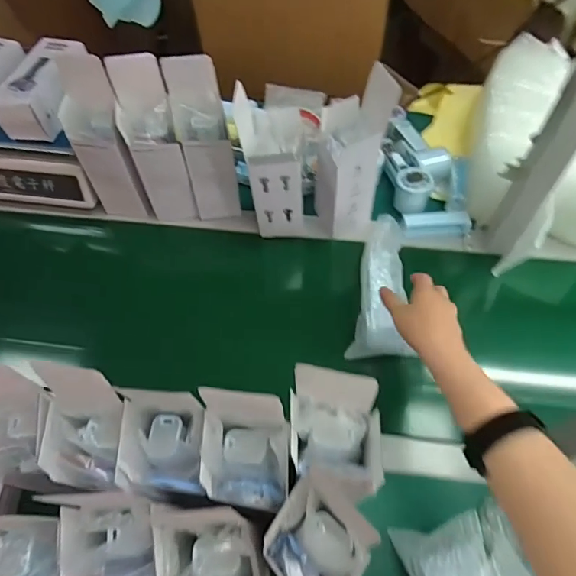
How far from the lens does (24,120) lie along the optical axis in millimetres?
663

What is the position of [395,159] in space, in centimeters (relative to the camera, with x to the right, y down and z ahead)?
(18.2, -21.9, 74.4)

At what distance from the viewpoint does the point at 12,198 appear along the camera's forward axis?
2.528 feet

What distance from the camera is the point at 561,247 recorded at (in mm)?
690

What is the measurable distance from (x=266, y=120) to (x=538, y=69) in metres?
0.442

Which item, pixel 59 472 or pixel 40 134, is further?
pixel 40 134

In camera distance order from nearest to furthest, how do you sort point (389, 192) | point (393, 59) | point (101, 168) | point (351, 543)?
point (351, 543) < point (101, 168) < point (389, 192) < point (393, 59)

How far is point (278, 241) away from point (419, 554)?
20.62 inches

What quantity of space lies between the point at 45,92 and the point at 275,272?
1.531ft

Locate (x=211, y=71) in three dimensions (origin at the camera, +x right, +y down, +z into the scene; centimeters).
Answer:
(-10.5, -29.8, 60.2)

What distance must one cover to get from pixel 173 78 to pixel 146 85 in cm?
4.0

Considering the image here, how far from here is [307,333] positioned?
86.2 cm

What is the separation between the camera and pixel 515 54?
2.319ft

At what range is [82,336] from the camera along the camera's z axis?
40.52 inches

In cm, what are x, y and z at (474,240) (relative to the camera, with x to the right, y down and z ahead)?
(29.9, -7.7, 70.3)

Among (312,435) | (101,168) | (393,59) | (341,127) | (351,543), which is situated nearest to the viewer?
(351,543)

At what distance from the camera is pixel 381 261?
0.620m

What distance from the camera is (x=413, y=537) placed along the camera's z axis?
485 mm

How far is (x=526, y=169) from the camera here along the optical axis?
22.53 inches

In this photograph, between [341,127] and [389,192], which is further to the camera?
[389,192]

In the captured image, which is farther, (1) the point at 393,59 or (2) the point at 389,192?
(1) the point at 393,59

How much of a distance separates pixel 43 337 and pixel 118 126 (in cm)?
64.0

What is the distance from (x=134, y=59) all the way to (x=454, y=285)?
63.7 cm
